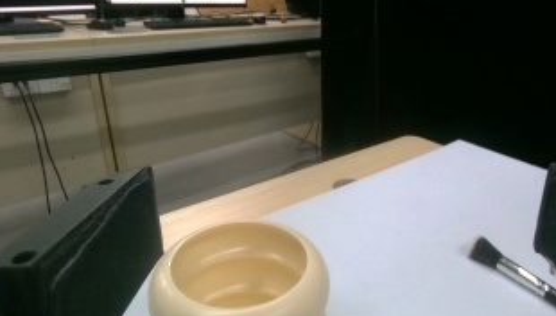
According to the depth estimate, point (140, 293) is 34 centimetres from the camera.
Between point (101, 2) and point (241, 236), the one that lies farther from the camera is point (101, 2).
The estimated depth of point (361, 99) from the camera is 157 centimetres.
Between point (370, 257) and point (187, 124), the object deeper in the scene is point (187, 124).
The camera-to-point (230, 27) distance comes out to 162 centimetres.
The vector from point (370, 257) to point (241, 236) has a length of 17 centimetres.
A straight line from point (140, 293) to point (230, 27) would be 144 centimetres long.
